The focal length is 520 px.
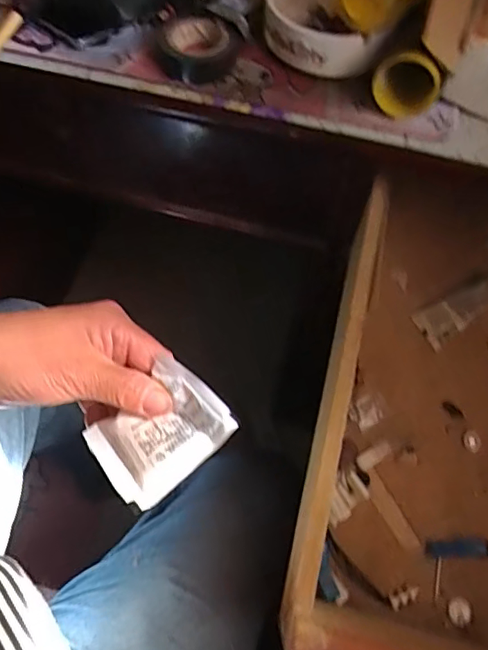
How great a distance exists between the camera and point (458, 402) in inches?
17.98

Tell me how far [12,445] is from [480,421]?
0.449 metres

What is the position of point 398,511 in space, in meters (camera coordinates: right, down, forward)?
(0.126, 0.153, 0.423)

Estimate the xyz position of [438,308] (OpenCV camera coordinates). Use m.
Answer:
(0.179, -0.015, 0.474)

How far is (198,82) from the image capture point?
0.379m

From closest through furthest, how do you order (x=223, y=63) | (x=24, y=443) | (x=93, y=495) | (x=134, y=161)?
1. (x=223, y=63)
2. (x=134, y=161)
3. (x=24, y=443)
4. (x=93, y=495)

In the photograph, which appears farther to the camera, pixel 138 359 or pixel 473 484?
pixel 473 484

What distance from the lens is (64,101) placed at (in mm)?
426

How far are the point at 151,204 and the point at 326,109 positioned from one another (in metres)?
0.235

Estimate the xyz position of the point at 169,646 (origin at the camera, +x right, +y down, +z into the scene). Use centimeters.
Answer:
(-5.4, 23.4, 37.5)

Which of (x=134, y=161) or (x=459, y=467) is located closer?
(x=459, y=467)

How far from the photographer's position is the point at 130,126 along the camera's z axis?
436 mm

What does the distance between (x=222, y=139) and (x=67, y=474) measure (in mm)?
721

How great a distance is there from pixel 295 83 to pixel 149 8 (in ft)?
0.423

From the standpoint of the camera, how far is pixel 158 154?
466 mm

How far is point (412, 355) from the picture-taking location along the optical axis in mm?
466

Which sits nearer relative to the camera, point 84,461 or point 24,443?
point 24,443

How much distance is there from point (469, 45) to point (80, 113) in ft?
0.993

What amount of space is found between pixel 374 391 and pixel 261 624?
22.5 cm

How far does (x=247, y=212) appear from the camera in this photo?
0.514 meters

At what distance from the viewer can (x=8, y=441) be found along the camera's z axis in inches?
20.44

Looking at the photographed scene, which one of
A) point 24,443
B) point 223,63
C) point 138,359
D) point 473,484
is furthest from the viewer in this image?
point 24,443

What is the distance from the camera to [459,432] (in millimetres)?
444
